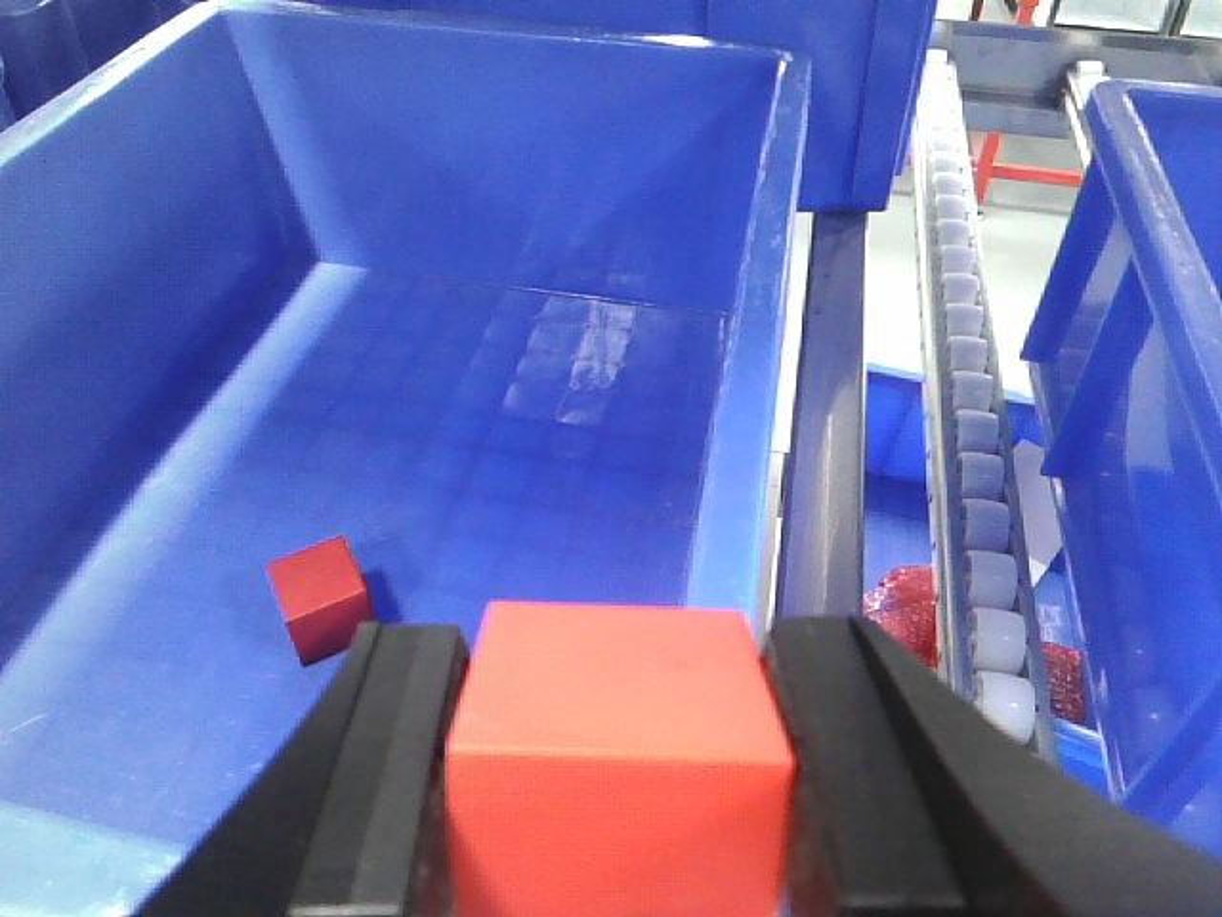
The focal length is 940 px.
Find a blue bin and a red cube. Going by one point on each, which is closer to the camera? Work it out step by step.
Blue bin: at (174, 308), depth ≈ 53.7 cm
Red cube: at (615, 734), depth ≈ 8.9 cm
Compare the depths: 8.9 < 53.7
Answer: red cube
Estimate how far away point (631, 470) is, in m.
0.51
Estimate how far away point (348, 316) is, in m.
0.61
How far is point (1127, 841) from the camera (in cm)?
6.8
